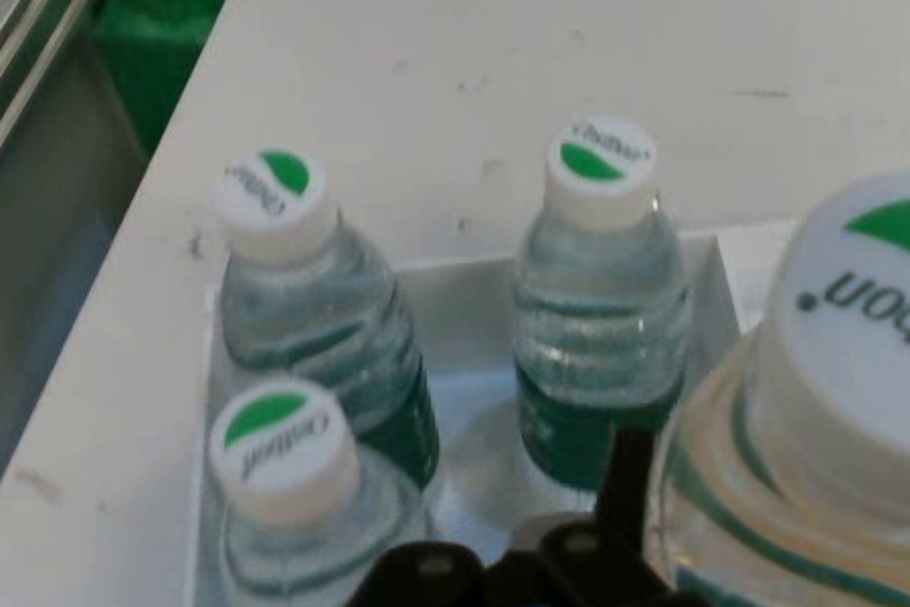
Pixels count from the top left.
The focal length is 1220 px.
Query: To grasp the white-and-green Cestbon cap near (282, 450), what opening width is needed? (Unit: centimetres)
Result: 3.1 centimetres
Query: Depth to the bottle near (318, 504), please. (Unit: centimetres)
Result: 29.1 centimetres
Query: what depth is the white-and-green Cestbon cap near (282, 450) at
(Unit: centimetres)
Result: 28.6 centimetres
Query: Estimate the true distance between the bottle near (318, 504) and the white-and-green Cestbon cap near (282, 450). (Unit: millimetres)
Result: 16 millimetres
